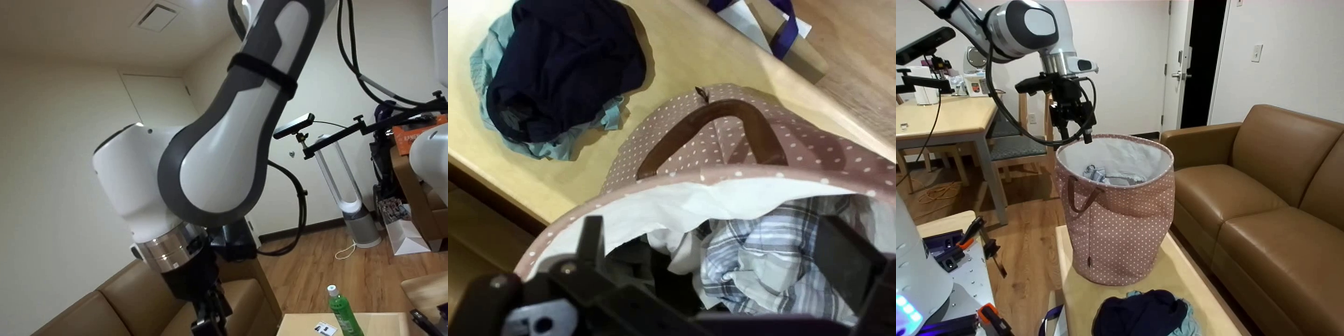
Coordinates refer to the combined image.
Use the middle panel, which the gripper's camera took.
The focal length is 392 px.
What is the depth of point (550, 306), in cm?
11.1
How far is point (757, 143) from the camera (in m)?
0.300
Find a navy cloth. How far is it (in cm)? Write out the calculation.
Pixel: (573, 70)
Edges: (497, 71), (645, 71)
Apparent size = 645 - 497 = 148 px
True size: about 22.5 cm
Depth = focal length * true size / apparent size = 392 * 22.5 / 148 = 59.6 cm
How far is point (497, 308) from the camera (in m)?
0.096
